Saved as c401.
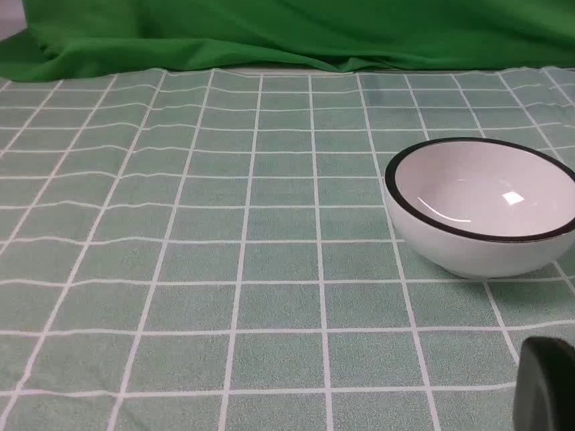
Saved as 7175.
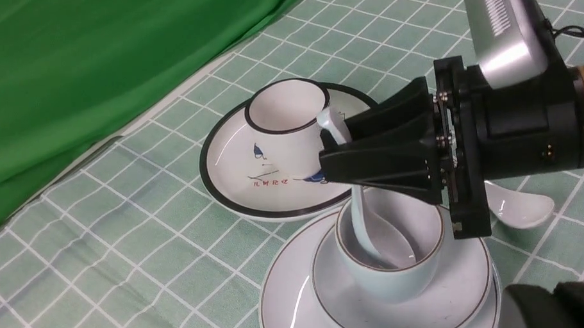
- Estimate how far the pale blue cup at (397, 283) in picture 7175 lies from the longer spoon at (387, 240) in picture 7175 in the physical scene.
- Approximately 3.5 cm.
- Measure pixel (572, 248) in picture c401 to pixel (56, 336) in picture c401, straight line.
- 30.1 cm
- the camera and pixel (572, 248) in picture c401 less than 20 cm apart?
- no
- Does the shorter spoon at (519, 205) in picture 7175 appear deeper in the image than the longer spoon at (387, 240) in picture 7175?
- yes
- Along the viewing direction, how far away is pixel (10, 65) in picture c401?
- Close to 60.4 cm.
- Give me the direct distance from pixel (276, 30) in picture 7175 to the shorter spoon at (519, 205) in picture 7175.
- Approximately 41.3 cm.
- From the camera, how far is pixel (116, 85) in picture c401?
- 57.9 cm from the camera.
